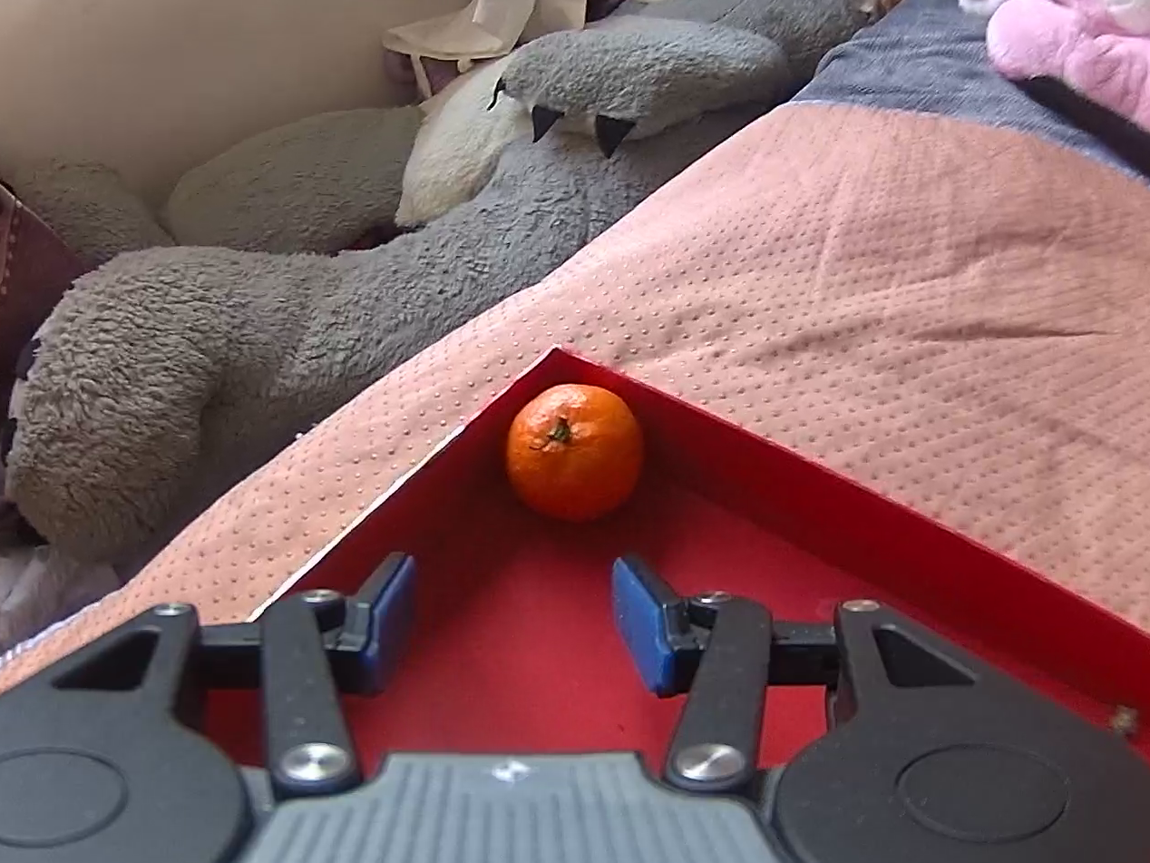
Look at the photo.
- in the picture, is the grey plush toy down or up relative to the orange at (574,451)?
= up
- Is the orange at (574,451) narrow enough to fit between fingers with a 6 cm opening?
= yes
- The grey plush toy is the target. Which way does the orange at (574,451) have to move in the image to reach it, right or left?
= left
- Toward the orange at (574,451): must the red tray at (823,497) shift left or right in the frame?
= left
